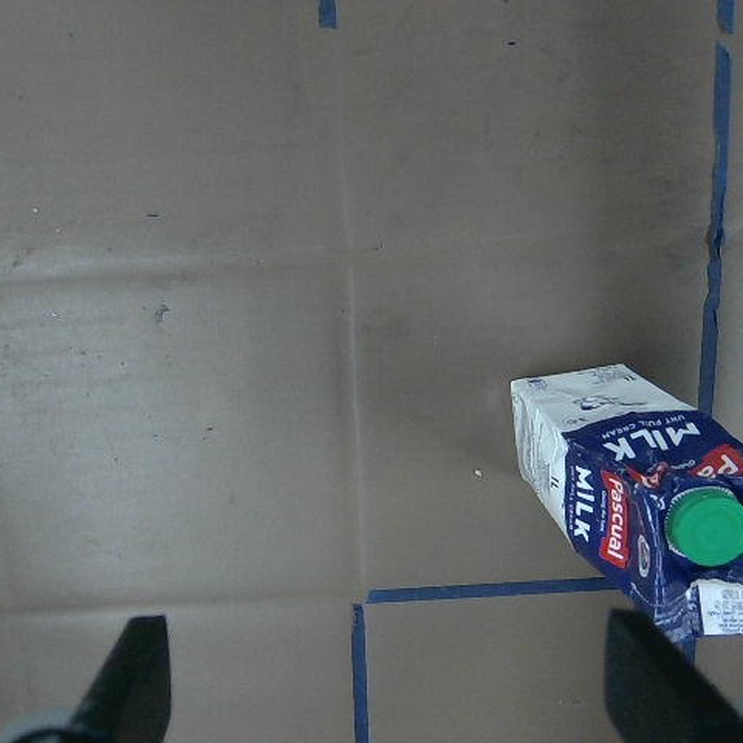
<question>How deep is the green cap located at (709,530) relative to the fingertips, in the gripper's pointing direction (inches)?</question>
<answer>5.1 inches</answer>
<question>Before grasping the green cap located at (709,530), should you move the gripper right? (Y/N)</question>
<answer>Y</answer>
